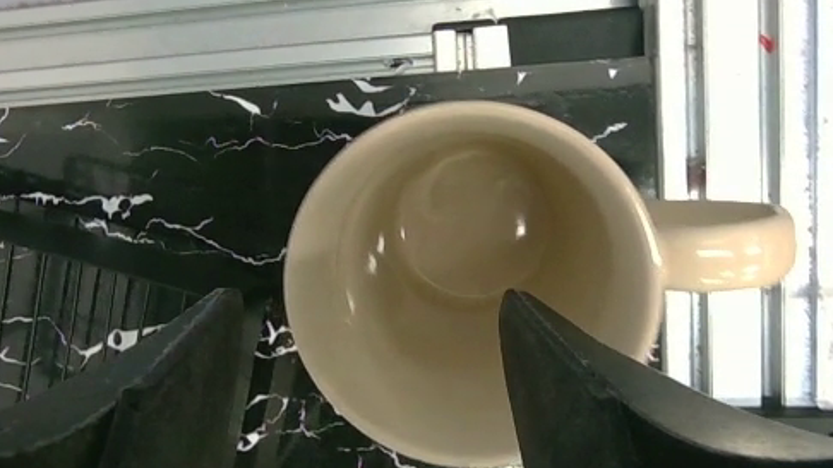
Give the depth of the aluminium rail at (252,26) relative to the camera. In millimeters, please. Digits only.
340
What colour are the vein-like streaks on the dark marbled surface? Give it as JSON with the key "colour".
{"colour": "white"}
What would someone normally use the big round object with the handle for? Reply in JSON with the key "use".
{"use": "holding drinks"}
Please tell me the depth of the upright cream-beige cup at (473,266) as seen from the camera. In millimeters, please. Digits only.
295
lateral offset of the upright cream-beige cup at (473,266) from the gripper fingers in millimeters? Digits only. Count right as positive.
+44
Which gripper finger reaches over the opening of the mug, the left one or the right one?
The right one
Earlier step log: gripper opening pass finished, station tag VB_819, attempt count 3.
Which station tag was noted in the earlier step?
VB_819
